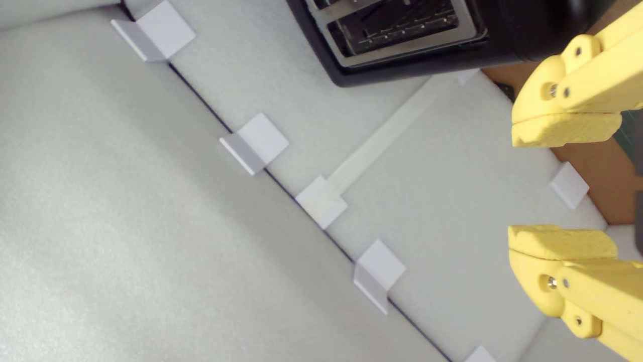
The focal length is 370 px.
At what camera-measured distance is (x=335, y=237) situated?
63.8 centimetres

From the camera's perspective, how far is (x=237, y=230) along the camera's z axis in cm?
49.0

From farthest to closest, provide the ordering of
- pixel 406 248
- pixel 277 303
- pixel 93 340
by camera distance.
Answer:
pixel 406 248 > pixel 277 303 > pixel 93 340

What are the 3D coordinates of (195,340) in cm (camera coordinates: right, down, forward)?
(-12.4, 16.2, 40.5)

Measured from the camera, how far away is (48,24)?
18.04 inches

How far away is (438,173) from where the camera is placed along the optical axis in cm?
69.8

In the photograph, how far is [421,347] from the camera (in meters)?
0.62

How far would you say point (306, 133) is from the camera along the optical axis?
2.139 feet

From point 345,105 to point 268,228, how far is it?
10.94 inches

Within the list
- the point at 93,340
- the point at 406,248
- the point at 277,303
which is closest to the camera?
the point at 93,340

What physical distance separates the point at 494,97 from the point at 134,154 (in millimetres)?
660

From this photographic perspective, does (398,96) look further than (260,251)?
Yes

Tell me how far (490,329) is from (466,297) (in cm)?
7.1

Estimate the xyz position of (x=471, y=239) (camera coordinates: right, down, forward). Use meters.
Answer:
(0.298, 0.090, 0.693)

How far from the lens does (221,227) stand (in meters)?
0.48

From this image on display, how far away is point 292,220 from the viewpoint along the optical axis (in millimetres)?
593

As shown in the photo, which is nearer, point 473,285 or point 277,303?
point 277,303

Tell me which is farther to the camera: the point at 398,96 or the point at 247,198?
the point at 398,96

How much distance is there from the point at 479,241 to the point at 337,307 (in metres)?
0.33

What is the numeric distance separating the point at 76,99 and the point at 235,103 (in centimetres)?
24.1

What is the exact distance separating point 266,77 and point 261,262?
1.078ft

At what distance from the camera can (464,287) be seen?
0.67 m

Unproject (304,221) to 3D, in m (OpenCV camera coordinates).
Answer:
(-0.009, 0.052, 0.612)
